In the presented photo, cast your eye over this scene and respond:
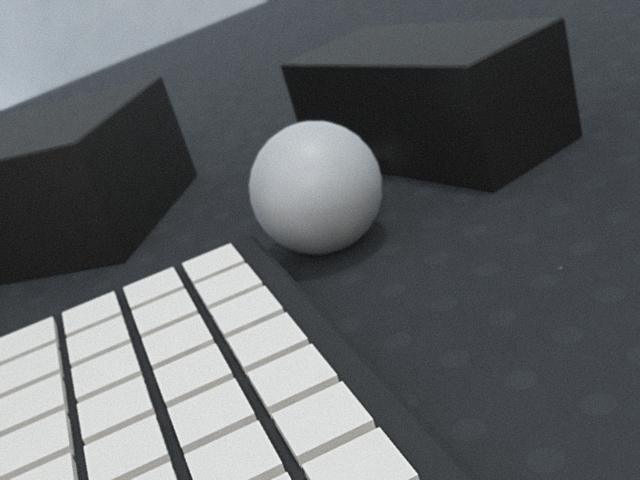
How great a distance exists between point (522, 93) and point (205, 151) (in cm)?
19.6

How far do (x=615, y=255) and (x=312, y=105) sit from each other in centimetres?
15.6

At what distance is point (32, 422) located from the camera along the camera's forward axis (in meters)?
0.192

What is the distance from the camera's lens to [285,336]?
0.193 m

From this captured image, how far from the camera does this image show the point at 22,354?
226 millimetres

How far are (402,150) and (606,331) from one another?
0.131 meters

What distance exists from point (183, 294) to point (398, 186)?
0.350 feet

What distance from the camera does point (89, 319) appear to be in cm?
23.2

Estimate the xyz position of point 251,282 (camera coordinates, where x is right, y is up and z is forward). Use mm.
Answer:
(-19, -12, 225)

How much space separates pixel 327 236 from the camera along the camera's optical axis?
250 mm

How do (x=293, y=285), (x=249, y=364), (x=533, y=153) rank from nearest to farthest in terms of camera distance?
(x=249, y=364) < (x=293, y=285) < (x=533, y=153)

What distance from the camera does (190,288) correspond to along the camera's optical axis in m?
0.240

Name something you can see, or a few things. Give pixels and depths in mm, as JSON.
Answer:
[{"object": "ball", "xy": [315, 187], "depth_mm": 243}]

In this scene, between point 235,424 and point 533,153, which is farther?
point 533,153

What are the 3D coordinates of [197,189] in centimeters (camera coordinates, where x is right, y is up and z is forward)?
(-5.5, 2.3, 36.9)

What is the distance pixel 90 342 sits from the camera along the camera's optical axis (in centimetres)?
21.9

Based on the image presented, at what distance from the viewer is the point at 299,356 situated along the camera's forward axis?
0.600 ft

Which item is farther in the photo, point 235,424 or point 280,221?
point 280,221
